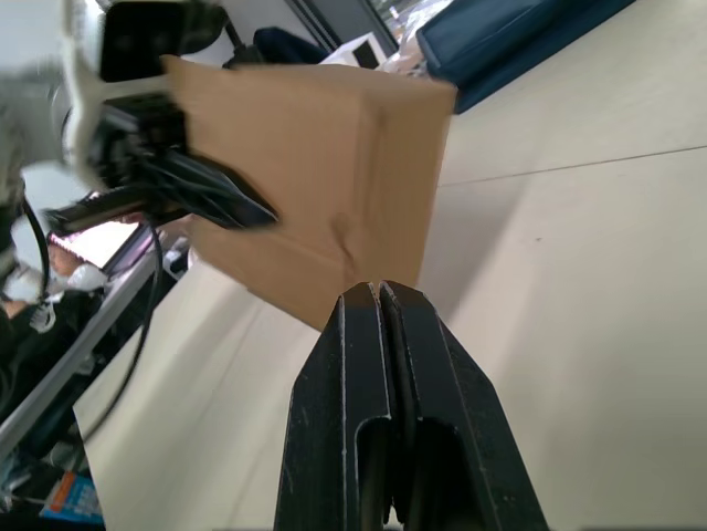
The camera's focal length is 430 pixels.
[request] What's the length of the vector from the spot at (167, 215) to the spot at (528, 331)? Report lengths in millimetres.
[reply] 189 mm
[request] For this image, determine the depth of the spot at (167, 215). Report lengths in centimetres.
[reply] 21.2 cm
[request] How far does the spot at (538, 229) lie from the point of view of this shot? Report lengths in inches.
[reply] 10.7 in
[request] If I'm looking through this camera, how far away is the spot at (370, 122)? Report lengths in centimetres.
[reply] 13.1 cm
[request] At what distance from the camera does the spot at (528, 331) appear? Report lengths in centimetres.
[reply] 21.7 cm
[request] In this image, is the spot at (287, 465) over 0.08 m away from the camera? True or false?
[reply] false
